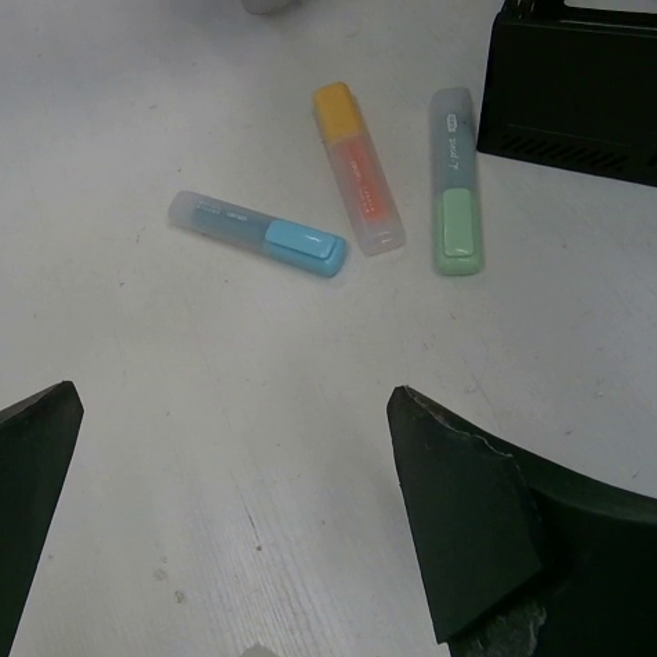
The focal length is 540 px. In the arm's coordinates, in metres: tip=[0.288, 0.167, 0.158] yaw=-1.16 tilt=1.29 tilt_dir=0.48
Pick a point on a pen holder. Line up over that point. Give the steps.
Pen holder: pixel (591, 89)
Going straight down, the gripper lands at: (313, 476)
Gap right in the picture ≈ 0.144 m
Gap up in the picture ≈ 0.156 m
Picture right, in the arm's axes = (cos(yaw), sin(yaw)) = (cos(-1.16), sin(-1.16)) = (0.399, -0.917)
Picture up, in the arm's axes = (-sin(yaw), cos(yaw)) = (0.917, 0.399)
Move = gap right × picture right + gap up × picture up = 0.144 × (0.399, -0.917) + 0.156 × (0.917, 0.399) = (0.201, -0.070) m
New position = tip + move = (0.288, 0.167) + (0.201, -0.070) = (0.489, 0.097) m
Length of the move = √(0.201² + (-0.070)²) = 0.213 m
Lined up already (within 0.02 m)? 0.213 ≥ 0.02, so no
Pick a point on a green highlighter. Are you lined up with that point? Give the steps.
Green highlighter: pixel (458, 256)
Going straight down, the gripper lands at: (313, 476)
Gap right in the picture ≈ 0.083 m
Gap up in the picture ≈ 0.106 m
Picture right, in the arm's axes = (cos(yaw), sin(yaw)) = (cos(-1.16), sin(-1.16)) = (0.399, -0.917)
Picture up, in the arm's axes = (-sin(yaw), cos(yaw)) = (0.917, 0.399)
Move = gap right × picture right + gap up × picture up = 0.083 × (0.399, -0.917) + 0.106 × (0.917, 0.399) = (0.130, -0.034) m
New position = tip + move = (0.288, 0.167) + (0.130, -0.034) = (0.418, 0.133) m
Length of the move = √(0.130² + (-0.034)²) = 0.134 m
Lined up (within 0.02 m)? 0.134 ≥ 0.02, so no
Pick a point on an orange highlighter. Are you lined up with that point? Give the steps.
Orange highlighter: pixel (358, 171)
Going straight down, the gripper lands at: (313, 476)
Gap right in the picture ≈ 0.036 m
Gap up in the picture ≈ 0.168 m
Picture right, in the arm's axes = (cos(yaw), sin(yaw)) = (cos(-1.16), sin(-1.16)) = (0.399, -0.917)
Picture up, in the arm's axes = (-sin(yaw), cos(yaw)) = (0.917, 0.399)
Move = gap right × picture right + gap up × picture up = 0.036 × (0.399, -0.917) + 0.168 × (0.917, 0.399) = (0.168, 0.034) m
New position = tip + move = (0.288, 0.167) + (0.168, 0.034) = (0.456, 0.201) m
Length of the move = √(0.168² + 0.034²) = 0.171 m
Lined up (within 0.02 m)? 0.171 ≥ 0.02, so no
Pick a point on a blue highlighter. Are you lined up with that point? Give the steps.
Blue highlighter: pixel (318, 251)
Going straight down, the gripper lands at: (313, 476)
Gap right in the picture ≈ 0.010 m
Gap up in the picture ≈ 0.119 m
Picture right, in the arm's axes = (cos(yaw), sin(yaw)) = (cos(-1.16), sin(-1.16)) = (0.399, -0.917)
Picture up, in the arm's axes = (-sin(yaw), cos(yaw)) = (0.917, 0.399)
Move = gap right × picture right + gap up × picture up = 0.010 × (0.399, -0.917) + 0.119 × (0.917, 0.399) = (0.113, 0.038) m
New position = tip + move = (0.288, 0.167) + (0.113, 0.038) = (0.401, 0.205) m
Length of the move = √(0.113² + 0.038²) = 0.119 m
Lined up (within 0.02 m)? 0.119 ≥ 0.02, so no
